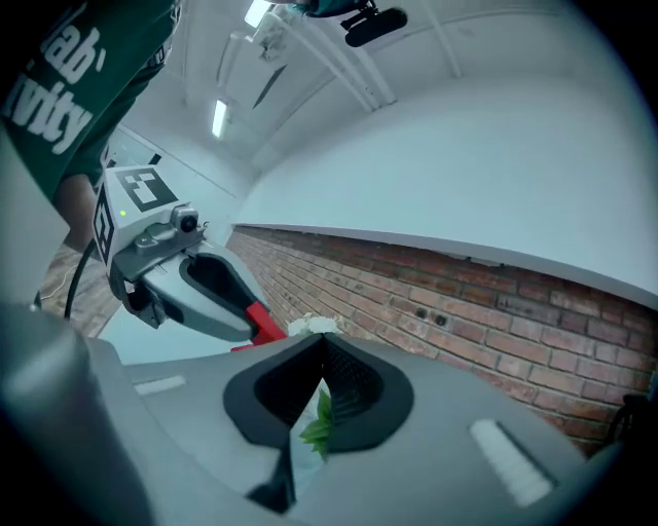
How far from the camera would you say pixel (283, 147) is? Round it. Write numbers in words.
Nine feet.

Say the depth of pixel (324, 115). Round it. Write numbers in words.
Six feet.

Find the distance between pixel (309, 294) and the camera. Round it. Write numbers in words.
Three feet.

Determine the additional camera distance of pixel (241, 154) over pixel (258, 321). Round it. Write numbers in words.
Eleven feet.

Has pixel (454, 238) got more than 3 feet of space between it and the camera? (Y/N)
N.

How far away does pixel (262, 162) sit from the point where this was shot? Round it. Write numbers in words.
Twelve feet.

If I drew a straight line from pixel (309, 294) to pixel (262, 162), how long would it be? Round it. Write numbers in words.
Fourteen feet.

